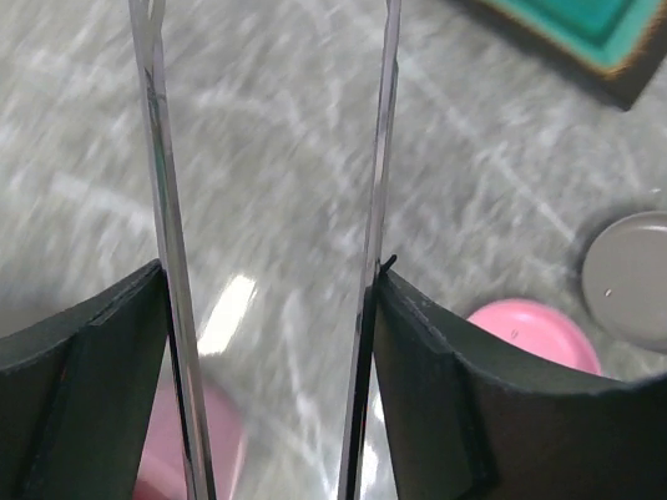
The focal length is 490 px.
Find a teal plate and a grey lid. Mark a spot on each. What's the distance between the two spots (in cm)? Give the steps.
Teal plate: at (609, 13), depth ~ 41.3 cm
Grey lid: at (636, 268), depth ~ 39.4 cm
Offset in the image plane ~ 21.7 cm
Depth offset = 41.3 - 39.4 = 1.9 cm
Total distance = sqrt(offset in the image plane**2 + depth offset**2) = sqrt(21.7**2 + 1.9**2) = 21.8 cm
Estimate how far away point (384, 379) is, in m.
0.124
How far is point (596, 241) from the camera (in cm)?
39.7
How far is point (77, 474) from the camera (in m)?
0.085
